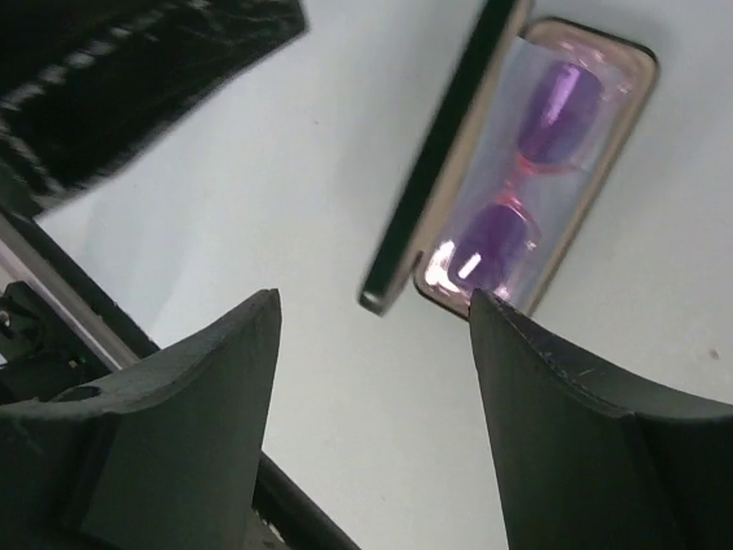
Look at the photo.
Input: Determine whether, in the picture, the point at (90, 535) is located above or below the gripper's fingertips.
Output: below
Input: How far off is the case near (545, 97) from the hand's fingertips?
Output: about 15.8 cm
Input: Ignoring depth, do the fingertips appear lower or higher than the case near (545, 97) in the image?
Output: lower
